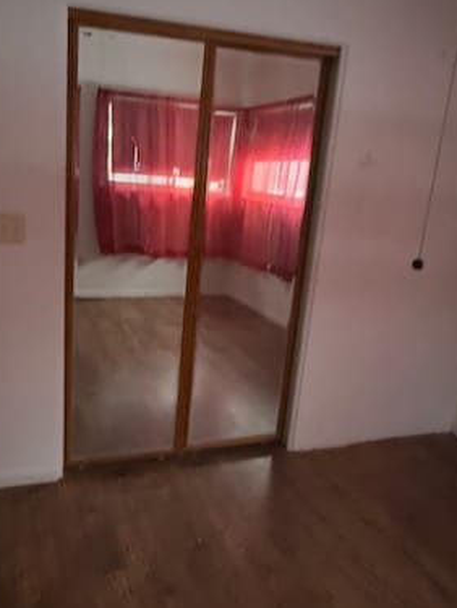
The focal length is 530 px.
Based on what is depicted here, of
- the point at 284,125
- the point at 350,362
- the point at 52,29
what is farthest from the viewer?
the point at 284,125

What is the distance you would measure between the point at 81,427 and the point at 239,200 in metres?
1.77

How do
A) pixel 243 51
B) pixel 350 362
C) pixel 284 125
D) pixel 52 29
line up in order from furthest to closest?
pixel 284 125
pixel 350 362
pixel 243 51
pixel 52 29

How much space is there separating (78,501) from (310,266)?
1546 millimetres

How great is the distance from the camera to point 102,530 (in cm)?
209

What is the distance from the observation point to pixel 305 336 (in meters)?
2.73

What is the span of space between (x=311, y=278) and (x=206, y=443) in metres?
1.03

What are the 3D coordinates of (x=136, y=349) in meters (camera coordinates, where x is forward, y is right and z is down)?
(3.74, -0.68, 0.33)

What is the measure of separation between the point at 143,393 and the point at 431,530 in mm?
1682

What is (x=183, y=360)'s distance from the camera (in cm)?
260

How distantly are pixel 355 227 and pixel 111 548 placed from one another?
72.1 inches

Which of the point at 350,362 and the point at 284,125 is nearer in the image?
the point at 350,362

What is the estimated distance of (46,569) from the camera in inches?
72.9

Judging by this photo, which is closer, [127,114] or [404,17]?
[404,17]

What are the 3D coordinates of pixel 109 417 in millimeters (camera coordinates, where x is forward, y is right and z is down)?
(2885, -681, 637)

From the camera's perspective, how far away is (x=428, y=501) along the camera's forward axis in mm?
2589

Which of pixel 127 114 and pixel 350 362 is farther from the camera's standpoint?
pixel 127 114

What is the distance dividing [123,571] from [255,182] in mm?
2510

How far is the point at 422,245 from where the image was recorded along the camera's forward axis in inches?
113

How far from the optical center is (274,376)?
140 inches

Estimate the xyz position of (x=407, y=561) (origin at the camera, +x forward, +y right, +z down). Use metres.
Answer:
(2.16, 0.70, 1.03)

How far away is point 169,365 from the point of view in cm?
356

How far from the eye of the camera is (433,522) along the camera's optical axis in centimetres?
243
